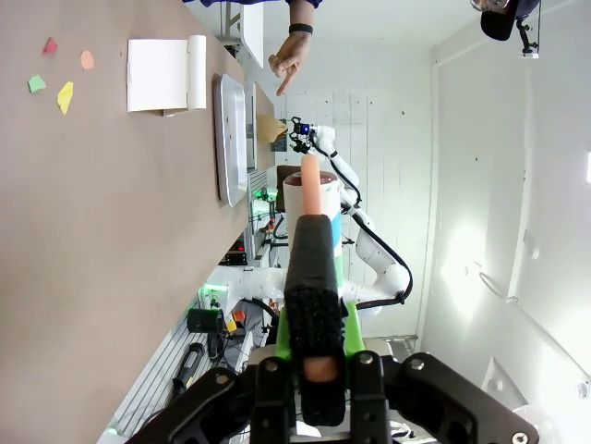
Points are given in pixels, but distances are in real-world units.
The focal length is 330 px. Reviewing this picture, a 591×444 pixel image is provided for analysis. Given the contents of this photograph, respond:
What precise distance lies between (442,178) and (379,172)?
84.1 cm

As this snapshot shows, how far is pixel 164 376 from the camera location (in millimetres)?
782

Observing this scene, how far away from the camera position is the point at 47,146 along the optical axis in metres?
0.234

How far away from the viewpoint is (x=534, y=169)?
201.4cm

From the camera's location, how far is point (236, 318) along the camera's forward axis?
4.313 feet

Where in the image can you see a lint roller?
[312, 268]

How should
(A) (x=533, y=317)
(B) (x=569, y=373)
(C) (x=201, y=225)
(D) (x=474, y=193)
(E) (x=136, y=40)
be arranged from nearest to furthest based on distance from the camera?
(E) (x=136, y=40), (C) (x=201, y=225), (B) (x=569, y=373), (A) (x=533, y=317), (D) (x=474, y=193)

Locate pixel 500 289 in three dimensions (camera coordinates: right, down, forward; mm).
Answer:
(1757, 447, 2585)

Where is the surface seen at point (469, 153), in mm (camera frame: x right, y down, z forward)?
(1738, -895, 3090)

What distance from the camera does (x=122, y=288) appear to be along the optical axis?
0.380 m

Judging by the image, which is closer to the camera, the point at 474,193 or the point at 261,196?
the point at 261,196

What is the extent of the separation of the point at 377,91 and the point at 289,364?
4.463 m

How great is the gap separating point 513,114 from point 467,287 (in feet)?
6.085

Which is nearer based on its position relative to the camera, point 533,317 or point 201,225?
point 201,225

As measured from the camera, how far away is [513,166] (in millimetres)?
2296

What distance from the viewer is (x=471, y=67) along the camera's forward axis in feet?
9.134

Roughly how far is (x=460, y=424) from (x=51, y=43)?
38.7 cm

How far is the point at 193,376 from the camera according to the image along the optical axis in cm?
92.6
